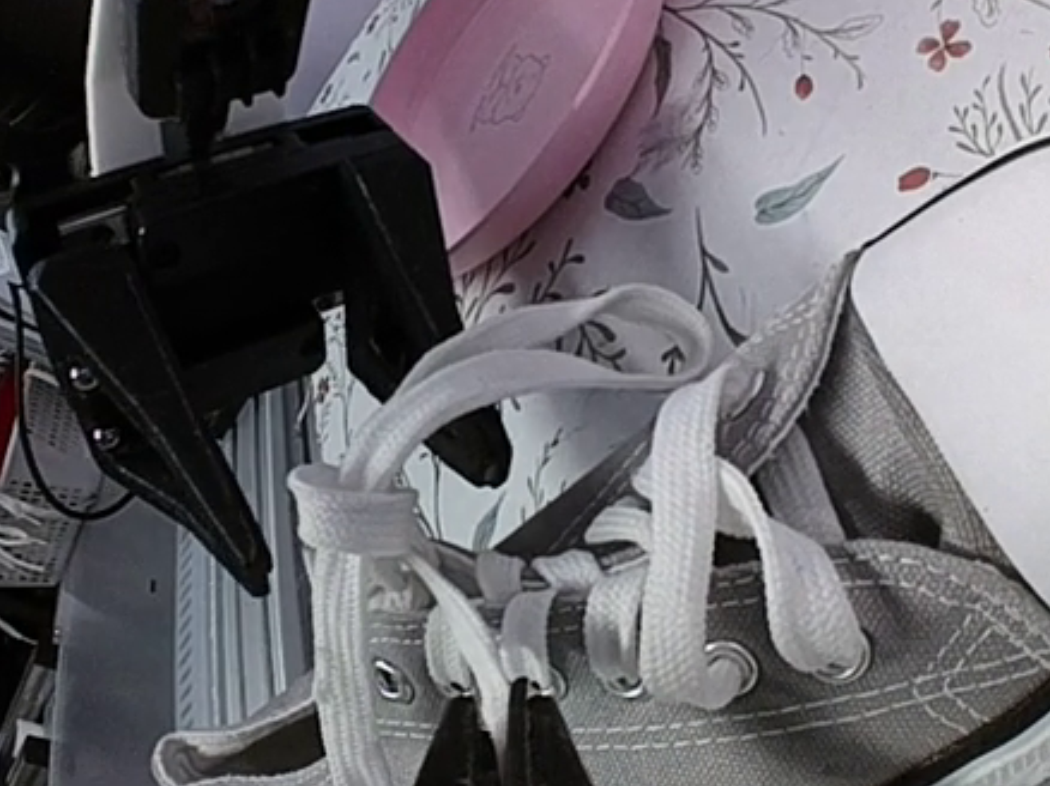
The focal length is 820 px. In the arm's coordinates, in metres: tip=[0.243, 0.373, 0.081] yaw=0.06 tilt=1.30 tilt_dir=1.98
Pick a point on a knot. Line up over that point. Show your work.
Knot: pixel (370, 523)
Spot straight below the gripper: (663, 742)
Error right in the image ≈ -0.021 m
Error up in the image ≈ 0.034 m
Image right, in the arm's axes = (cos(yaw), sin(yaw)) = (cos(0.06), sin(0.06)) = (0.998, 0.060)
Image up, in the arm's axes = (-sin(yaw), cos(yaw)) = (-0.060, 0.998)
Move = error right * image right + error up * image up = -0.021 * (0.998, 0.060) + 0.034 * (-0.060, 0.998) = (-0.023, 0.033) m
Goal = tip + move = (0.243, 0.373) + (-0.023, 0.033) = (0.220, 0.406) m
Length of the move = sqrt((-0.023)^2 + 0.033^2) = 0.040 m
Lined up before the move (within 0.02 m)? 0.040 >= 0.02, so no
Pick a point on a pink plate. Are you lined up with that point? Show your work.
Pink plate: pixel (514, 73)
Spot straight below the gripper: (663, 742)
Error right in the image ≈ -0.060 m
Error up in the image ≈ 0.267 m
Image right, in the arm's axes = (cos(yaw), sin(yaw)) = (cos(0.06), sin(0.06)) = (0.998, 0.060)
Image up, in the arm's axes = (-sin(yaw), cos(yaw)) = (-0.060, 0.998)
Move = error right * image right + error up * image up = -0.060 * (0.998, 0.060) + 0.267 * (-0.060, 0.998) = (-0.076, 0.263) m
Goal = tip + move = (0.243, 0.373) + (-0.076, 0.263) = (0.167, 0.636) m
Length of the move = sqrt((-0.076)^2 + 0.263^2) = 0.274 m
Lined up (within 0.02 m)? 0.274 >= 0.02, so no
